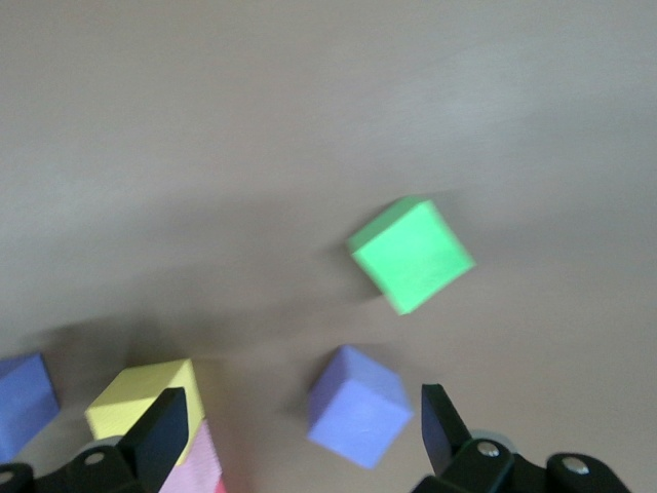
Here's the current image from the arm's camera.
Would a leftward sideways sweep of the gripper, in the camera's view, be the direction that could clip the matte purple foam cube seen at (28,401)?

yes

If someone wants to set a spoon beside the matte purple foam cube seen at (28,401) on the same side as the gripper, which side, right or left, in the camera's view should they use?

right

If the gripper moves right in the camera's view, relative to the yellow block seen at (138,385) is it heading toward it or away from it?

away from it

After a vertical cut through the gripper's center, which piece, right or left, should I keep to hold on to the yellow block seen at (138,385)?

left

